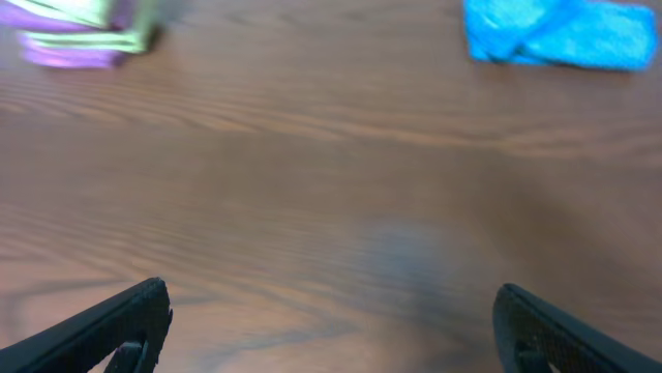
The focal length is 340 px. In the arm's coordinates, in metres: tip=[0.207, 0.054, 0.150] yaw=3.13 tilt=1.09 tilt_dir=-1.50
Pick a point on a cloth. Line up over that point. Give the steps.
Cloth: at (580, 32)
Where the gripper would land: below the image
Offset right in the image ~ 0.246 m
Offset up in the image ~ 0.310 m
Image right, in the arm's axes = (cos(yaw), sin(yaw)) = (cos(3.13), sin(3.13)) = (-1.000, 0.012)
Image up, in the arm's axes = (-sin(yaw), cos(yaw)) = (-0.012, -1.000)
Move = offset right * image right + offset up * image up = 0.246 * (-1.000, 0.012) + 0.310 * (-0.012, -1.000) = (-0.250, -0.307) m
Goal = tip + move = (0.207, 0.054) + (-0.250, -0.307) = (-0.043, -0.253) m
Distance to move = sqrt((-0.250)**2 + (-0.307)**2) = 0.396 m
Already lined up (within 0.02 m)? 0.396 >= 0.02, so no
